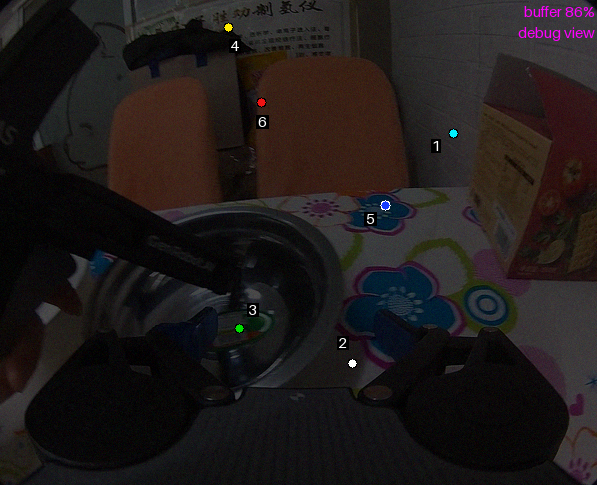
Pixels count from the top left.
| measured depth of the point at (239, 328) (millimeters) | 157 |
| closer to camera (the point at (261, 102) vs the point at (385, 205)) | point at (385, 205) |
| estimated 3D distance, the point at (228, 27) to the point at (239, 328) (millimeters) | 1151 |
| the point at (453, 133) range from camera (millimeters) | 598 |
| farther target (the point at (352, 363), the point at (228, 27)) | point at (228, 27) |
